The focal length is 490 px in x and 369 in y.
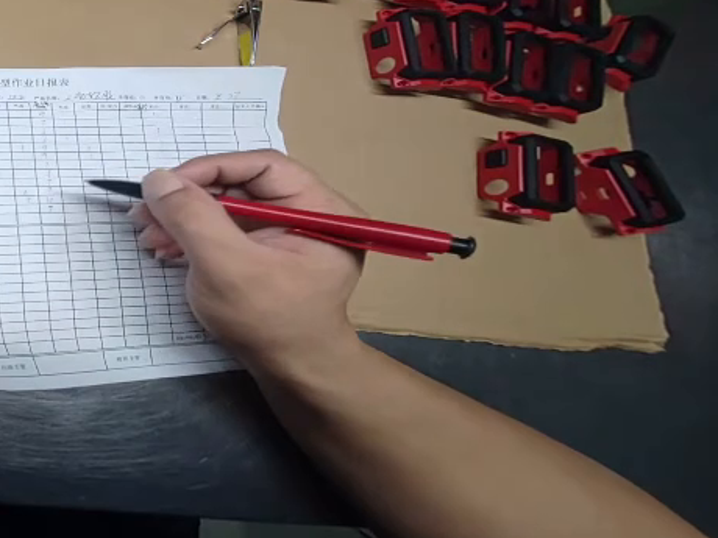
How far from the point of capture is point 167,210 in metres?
0.20

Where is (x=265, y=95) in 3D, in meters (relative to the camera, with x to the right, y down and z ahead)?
(-0.026, -0.122, 0.309)

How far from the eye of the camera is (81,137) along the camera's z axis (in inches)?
9.53

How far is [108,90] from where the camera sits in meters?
0.25

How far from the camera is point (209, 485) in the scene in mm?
294

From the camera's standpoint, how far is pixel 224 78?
0.958 feet

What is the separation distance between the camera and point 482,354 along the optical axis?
1.357 feet

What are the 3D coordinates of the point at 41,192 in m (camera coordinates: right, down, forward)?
(-0.119, -0.040, 0.226)

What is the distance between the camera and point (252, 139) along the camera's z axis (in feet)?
1.01

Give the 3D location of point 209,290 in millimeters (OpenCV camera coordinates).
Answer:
(-40, 15, 214)

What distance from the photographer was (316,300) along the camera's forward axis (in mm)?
231

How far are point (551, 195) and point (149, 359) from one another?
26.3 centimetres

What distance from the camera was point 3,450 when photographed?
0.729 feet
